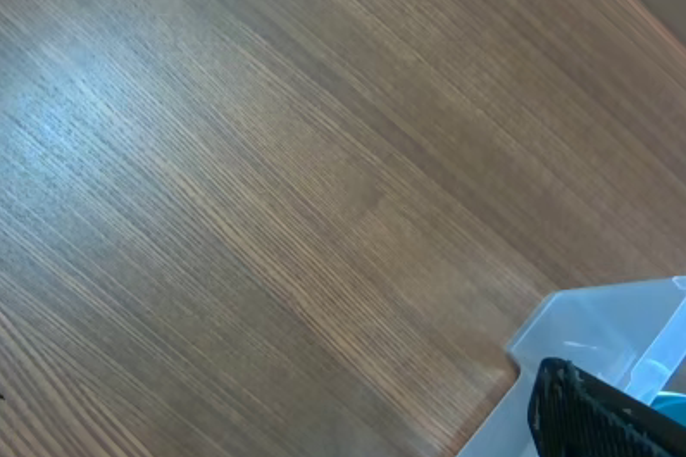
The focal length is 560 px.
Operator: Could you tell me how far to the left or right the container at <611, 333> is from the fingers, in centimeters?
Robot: Right: 22.4 cm
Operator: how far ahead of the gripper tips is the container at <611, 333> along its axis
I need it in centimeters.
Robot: 21.2 cm
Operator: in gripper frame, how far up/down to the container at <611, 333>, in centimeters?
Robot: Down: 17.2 cm
